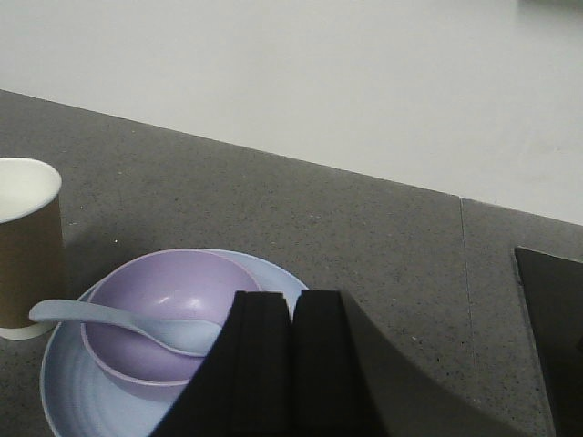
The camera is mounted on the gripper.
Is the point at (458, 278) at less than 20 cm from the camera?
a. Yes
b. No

b

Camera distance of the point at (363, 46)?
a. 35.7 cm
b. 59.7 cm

b

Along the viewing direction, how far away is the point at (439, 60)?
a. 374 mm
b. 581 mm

b

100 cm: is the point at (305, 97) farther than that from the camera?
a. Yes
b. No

b

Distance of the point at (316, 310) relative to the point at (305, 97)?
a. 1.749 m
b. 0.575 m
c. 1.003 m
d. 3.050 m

b

